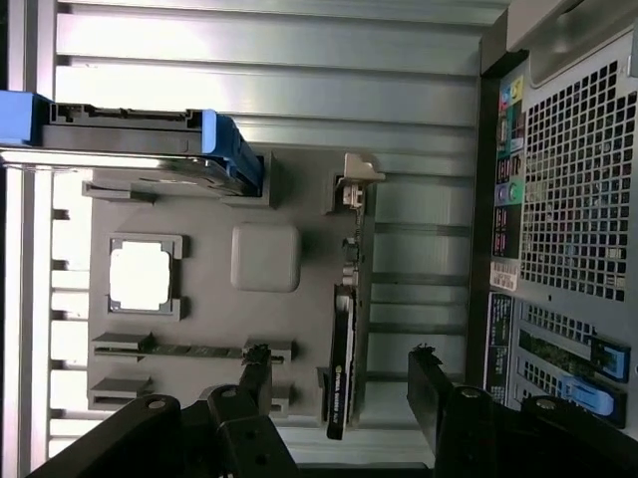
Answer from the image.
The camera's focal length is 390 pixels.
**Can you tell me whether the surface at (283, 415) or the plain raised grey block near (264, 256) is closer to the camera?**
Looking at the surface at (283, 415) and the plain raised grey block near (264, 256), the camera sits closer to the plain raised grey block near (264, 256).

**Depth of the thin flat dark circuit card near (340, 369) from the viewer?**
Measured from the camera, the thin flat dark circuit card near (340, 369) is 23 cm away.

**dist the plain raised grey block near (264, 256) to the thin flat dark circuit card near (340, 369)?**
Between the plain raised grey block near (264, 256) and the thin flat dark circuit card near (340, 369), the distance is 10 cm.

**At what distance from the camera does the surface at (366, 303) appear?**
The depth at the surface at (366, 303) is 30 cm.

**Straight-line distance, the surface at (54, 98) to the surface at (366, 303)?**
Measured point to point, the surface at (54, 98) and the surface at (366, 303) are 29 cm apart.

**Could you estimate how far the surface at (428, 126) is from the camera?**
The distance between the camera and the surface at (428, 126) comes out to 31 cm.

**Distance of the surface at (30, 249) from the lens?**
In camera coordinates, the surface at (30, 249) has a depth of 31 cm.

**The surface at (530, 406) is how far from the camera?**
The distance between the lens and the surface at (530, 406) is 10 cm.

